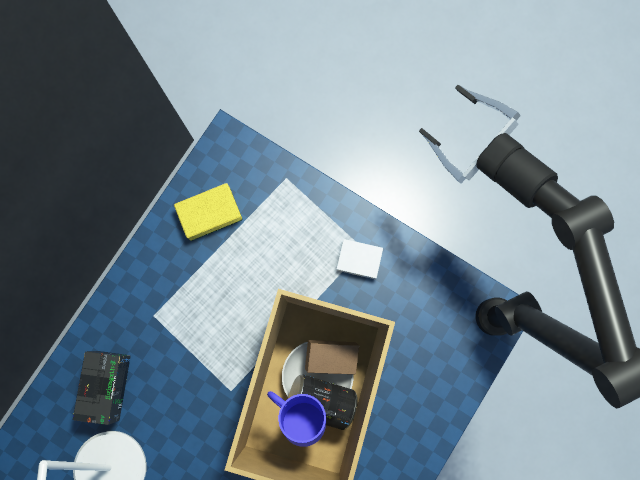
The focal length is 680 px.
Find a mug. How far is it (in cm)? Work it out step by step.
Location: (300, 418)
Edges: (279, 422), (321, 405)
Span in pixels = √((321 − 279)² + (422 − 405)²) = 45 px
Real span ≈ 7.7 cm
Depth = focal length × real span / span in pixels = 680 × 7.7 / 45 = 116.4 cm
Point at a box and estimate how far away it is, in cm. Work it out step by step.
Location: (331, 357)
Edges: (306, 356), (357, 358)
Span in pixels = √((357 − 306)² + (358 − 356)²) = 51 px
Real span ≈ 9.6 cm
Depth = focal length × real span / span in pixels = 680 × 9.6 / 51 = 128.0 cm
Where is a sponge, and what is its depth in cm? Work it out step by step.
Location: (208, 212)
Edges: (181, 222), (235, 201)
Span in pixels = √((235 − 181)² + (222 − 201)²) = 58 px
Real span ≈ 11.2 cm
Depth = focal length × real span / span in pixels = 680 × 11.2 / 58 = 131.3 cm
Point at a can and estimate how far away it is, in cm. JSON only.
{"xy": [329, 399], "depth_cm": 118.7}
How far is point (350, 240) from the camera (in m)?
1.32
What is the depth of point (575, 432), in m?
1.89
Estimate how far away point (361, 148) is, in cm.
201.0
